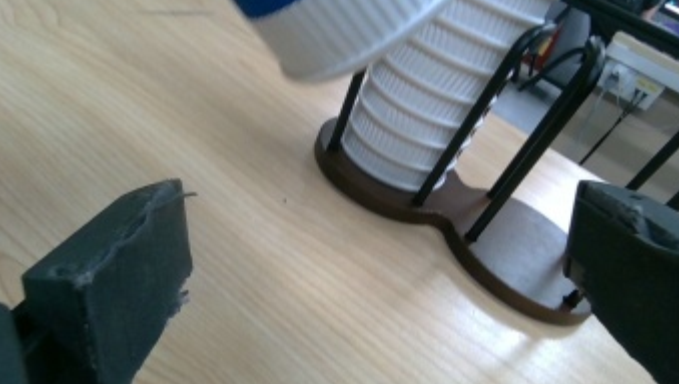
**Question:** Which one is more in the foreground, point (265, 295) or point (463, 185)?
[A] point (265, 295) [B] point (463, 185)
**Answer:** A

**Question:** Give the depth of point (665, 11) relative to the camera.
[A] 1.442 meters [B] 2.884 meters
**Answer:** A

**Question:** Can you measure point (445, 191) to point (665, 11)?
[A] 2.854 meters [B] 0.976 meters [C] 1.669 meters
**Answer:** C

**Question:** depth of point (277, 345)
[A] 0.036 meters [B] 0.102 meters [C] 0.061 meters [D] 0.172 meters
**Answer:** D

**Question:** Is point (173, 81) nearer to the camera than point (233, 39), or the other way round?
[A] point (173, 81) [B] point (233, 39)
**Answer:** A

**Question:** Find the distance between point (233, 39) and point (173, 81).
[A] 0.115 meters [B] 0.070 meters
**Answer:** A

